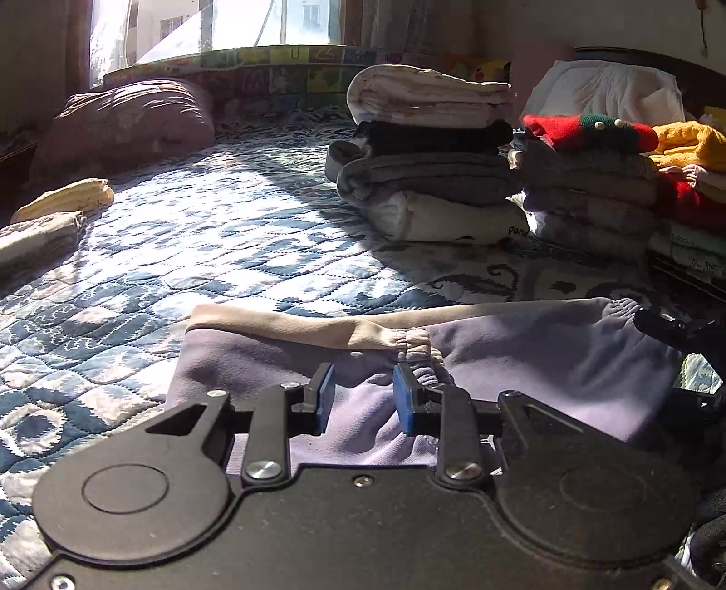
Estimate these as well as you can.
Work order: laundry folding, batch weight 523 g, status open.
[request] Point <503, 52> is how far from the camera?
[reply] About 1344 millimetres.
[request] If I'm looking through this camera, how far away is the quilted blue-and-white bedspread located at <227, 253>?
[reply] About 368 millimetres.
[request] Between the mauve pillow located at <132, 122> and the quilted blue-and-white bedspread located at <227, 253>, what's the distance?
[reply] About 875 millimetres.
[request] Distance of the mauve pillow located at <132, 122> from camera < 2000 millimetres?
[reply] Yes.
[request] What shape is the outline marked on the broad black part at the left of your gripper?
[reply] A rounded oval.
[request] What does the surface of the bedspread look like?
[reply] It is quilted with stitched lines and has a mottled blue-and-white pattern.
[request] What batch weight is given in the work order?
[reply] The batch weight given is 523 g.
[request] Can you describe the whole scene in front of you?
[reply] My black gripper is over a lavender garment with a cream-coloured band, lying on a quilted bedspread. Stacks of folded clothes stand behind it towards the right, and a cushion-like bundle sits at the far left. Bright light comes in through a window at the back.
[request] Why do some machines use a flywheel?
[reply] A flywheel stores rotational energy and helps keep a machine's speed steady.
